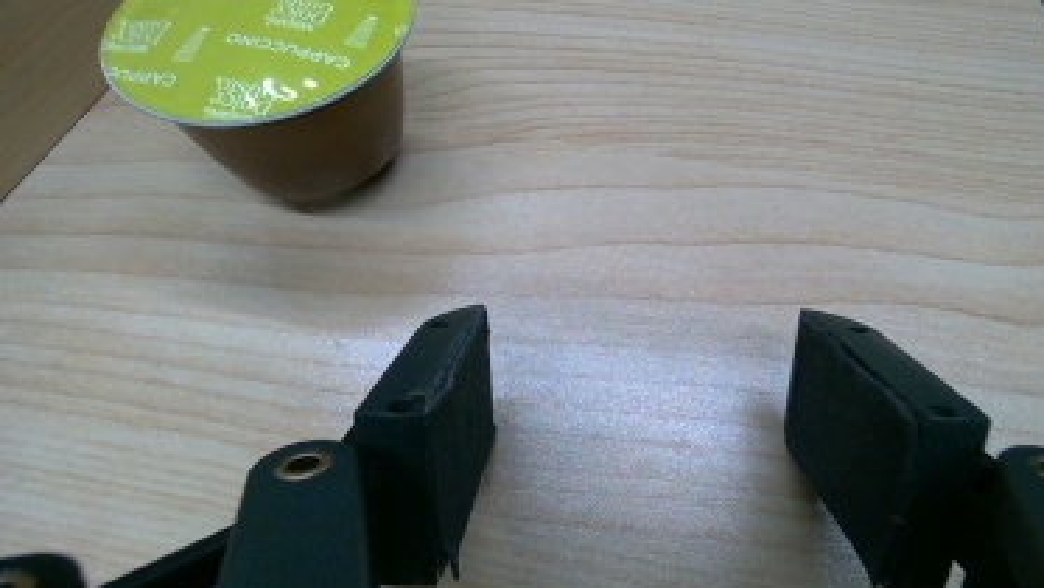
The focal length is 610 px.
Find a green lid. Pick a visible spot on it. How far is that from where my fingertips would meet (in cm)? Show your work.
Where the fingertips would meet: pixel (639, 382), depth ≈ 11.2 cm
Green lid: pixel (211, 63), depth ≈ 10.0 cm
Forward = object depth − fingertip depth = 10.0 − 11.2 = -1.2 cm
Right of the fingertips ≈ -7.2 cm
Down from the fingertips ≈ -5.4 cm
Straight-line distance = √(forward² + right² + down²) = √((-1.2)² + (-7.2)² + (-5.4)²) = 9.1 cm
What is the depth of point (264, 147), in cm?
10.5
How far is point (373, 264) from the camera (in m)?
0.125
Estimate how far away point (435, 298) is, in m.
0.121
